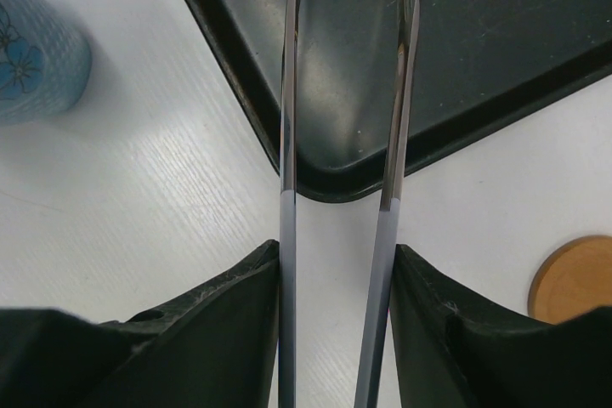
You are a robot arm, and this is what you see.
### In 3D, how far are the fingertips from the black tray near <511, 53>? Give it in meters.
0.166 meters in a straight line.

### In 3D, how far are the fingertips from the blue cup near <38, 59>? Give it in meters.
0.143 meters in a straight line.

